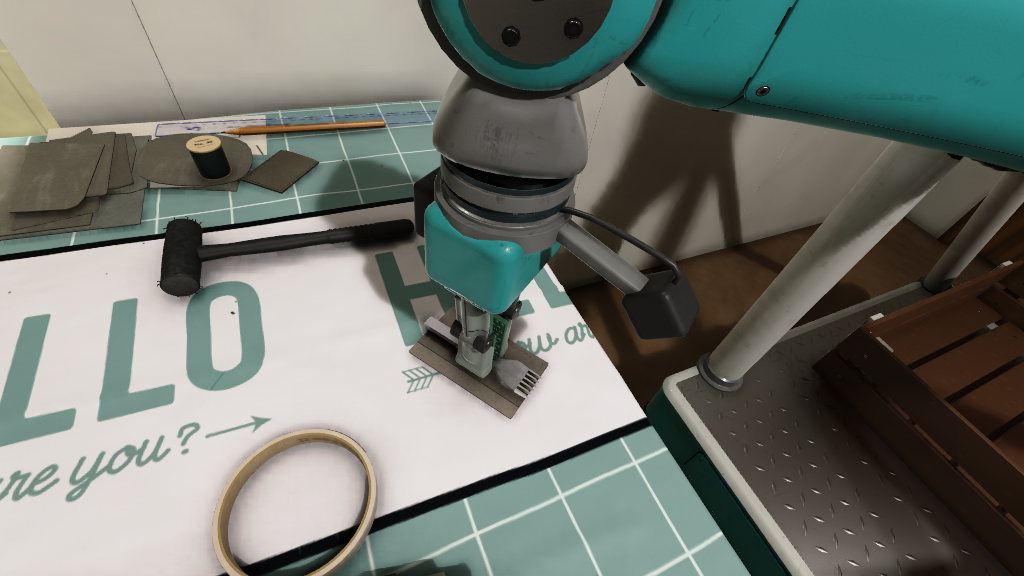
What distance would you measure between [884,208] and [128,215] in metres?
0.722

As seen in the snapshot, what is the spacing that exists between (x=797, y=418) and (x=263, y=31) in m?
0.907

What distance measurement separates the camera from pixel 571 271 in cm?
109.4

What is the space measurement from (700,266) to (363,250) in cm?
112.0

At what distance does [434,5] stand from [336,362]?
256mm

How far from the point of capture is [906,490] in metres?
0.641

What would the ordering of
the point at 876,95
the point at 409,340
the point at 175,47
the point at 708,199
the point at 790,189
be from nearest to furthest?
the point at 876,95
the point at 409,340
the point at 175,47
the point at 708,199
the point at 790,189

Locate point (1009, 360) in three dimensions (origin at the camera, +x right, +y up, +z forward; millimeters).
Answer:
(937, -137, 824)

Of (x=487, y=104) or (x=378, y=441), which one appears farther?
(x=378, y=441)

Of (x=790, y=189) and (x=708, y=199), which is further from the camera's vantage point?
(x=790, y=189)

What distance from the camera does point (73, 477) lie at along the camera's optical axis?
0.815 ft

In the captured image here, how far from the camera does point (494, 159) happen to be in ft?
0.550

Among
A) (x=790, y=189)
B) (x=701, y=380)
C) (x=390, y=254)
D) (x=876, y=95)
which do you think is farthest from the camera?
(x=790, y=189)

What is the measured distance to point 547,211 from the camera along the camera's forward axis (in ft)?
0.637

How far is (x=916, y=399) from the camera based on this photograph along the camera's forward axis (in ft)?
2.081

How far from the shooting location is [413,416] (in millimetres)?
298

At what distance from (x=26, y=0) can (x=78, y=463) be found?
1.428ft

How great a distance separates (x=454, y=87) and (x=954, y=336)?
112.4 cm

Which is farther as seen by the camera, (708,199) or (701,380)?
(708,199)

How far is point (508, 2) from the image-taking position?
0.400 feet

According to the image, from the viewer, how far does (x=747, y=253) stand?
53.12 inches

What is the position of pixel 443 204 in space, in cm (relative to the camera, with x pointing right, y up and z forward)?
(-3.1, 3.8, 20.0)

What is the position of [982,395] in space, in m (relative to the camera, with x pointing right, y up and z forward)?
(0.816, -0.186, 0.759)
